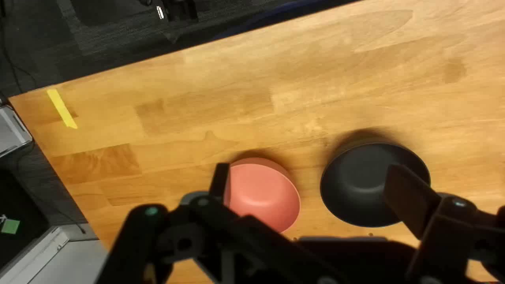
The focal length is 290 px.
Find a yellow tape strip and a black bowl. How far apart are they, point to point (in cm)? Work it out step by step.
Yellow tape strip: pixel (61, 108), depth ≈ 60.1 cm
Black bowl: pixel (365, 185), depth ≈ 54.9 cm
Offset across the image ≈ 62.8 cm
Depth offset = 60.1 − 54.9 = 5.2 cm
Straight-line distance = √(offset across the image² + depth offset²) = √(62.8² + 5.2²) = 63.0 cm
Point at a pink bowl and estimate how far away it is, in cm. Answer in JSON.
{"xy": [262, 195], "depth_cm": 60.4}
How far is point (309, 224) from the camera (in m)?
0.622
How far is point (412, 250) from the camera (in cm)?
9.0
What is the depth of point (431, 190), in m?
0.128
